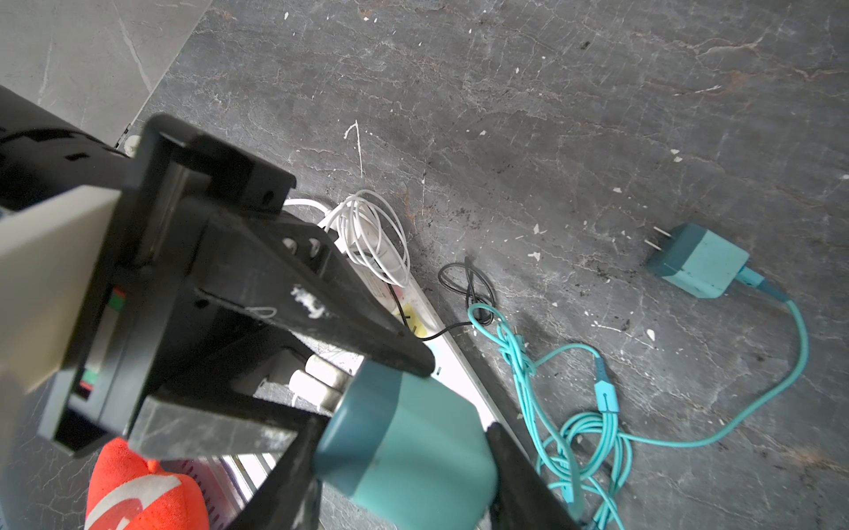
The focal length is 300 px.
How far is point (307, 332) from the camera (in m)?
0.091
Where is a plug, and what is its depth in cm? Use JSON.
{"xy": [700, 262], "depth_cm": 22.9}
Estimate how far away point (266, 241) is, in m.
0.088
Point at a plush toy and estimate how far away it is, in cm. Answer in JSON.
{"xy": [139, 497], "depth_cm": 32.0}
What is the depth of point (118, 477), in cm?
33.9
